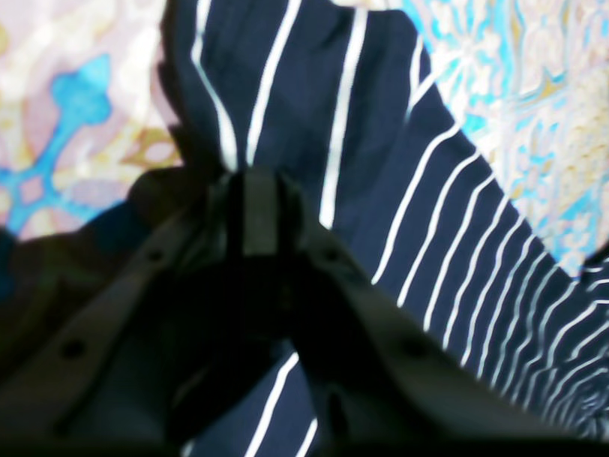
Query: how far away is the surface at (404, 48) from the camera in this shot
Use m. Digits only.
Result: 0.152
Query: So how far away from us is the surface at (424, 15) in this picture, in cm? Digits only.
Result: 15.8
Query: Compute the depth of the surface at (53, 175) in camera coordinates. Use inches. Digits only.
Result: 3.4
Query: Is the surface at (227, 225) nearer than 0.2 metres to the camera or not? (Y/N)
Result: Y.
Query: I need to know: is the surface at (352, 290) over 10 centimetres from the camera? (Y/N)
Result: N.
